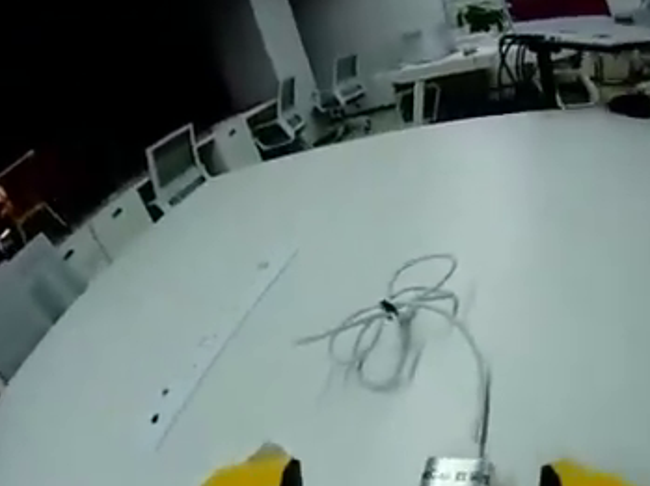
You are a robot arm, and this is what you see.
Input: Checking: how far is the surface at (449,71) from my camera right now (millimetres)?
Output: ~1852 millimetres
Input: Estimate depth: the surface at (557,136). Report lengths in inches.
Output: ~20.1 inches
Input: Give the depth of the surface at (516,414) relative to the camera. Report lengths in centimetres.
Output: ~19.6 centimetres
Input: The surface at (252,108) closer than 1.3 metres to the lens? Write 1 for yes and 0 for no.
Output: 0
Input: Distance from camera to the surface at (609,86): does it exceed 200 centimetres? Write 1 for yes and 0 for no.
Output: 1
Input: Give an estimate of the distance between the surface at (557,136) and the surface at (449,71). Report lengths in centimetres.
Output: ~155.4 centimetres
